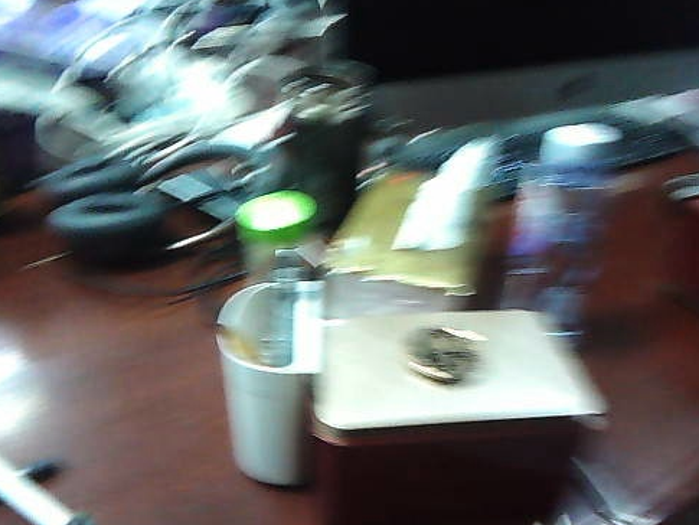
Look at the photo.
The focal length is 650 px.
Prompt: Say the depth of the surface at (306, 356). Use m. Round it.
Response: 0.37 meters.

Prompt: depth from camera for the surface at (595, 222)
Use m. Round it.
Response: 0.48 meters.

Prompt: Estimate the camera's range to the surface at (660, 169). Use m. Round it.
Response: 0.85 meters.

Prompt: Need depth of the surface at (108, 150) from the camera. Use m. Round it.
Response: 0.79 meters.

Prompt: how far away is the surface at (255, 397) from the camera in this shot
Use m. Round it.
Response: 0.37 meters.

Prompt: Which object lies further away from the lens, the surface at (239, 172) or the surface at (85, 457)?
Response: The surface at (239, 172).

